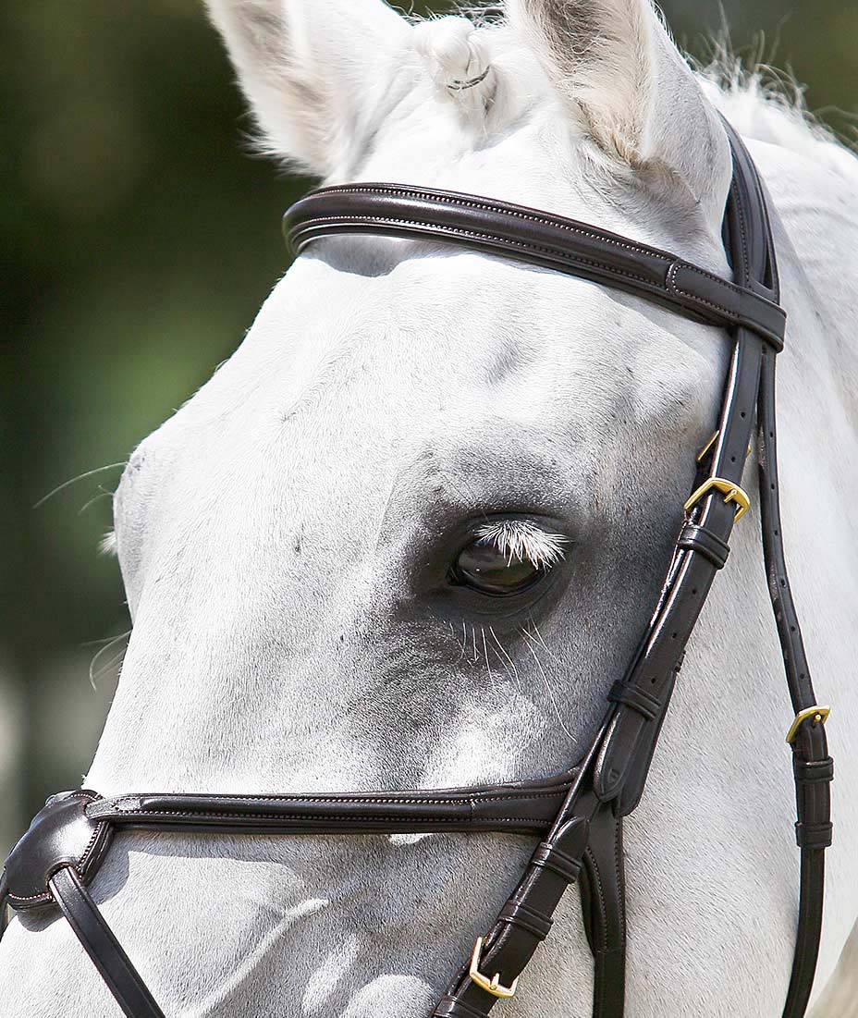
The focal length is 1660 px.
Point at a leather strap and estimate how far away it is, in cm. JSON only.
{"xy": [532, 244], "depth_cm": 71.4}
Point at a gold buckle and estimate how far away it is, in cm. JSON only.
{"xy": [725, 491], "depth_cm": 69.6}
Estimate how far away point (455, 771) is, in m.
0.66
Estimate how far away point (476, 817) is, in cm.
64.9
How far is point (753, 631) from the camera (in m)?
0.72
